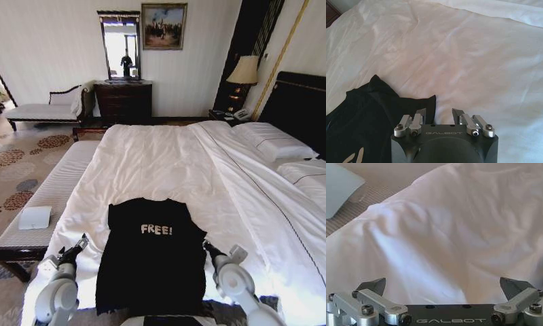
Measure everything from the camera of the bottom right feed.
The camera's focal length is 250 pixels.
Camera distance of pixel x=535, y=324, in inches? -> 4.9 in.
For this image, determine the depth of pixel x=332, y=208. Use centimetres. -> 59.8 cm.
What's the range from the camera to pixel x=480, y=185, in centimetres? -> 53.0 cm.
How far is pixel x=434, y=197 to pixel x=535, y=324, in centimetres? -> 31.1 cm.
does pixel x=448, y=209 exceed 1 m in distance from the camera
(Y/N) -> N.
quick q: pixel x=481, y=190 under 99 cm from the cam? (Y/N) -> Y.
